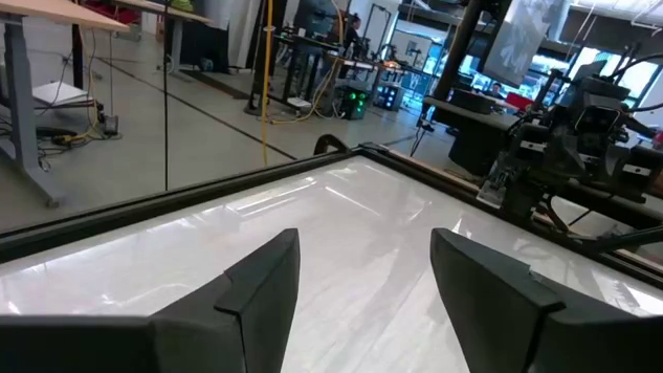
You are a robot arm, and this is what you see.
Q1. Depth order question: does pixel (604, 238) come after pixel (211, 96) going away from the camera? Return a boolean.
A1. False

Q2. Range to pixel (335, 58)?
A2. About 425.1 centimetres

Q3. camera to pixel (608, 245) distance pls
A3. About 62.5 centimetres

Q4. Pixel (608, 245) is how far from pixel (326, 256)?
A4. About 57.6 centimetres

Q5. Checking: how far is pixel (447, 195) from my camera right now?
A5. About 70.9 centimetres

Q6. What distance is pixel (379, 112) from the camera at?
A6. About 528.2 centimetres

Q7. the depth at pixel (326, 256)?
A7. About 39.2 centimetres

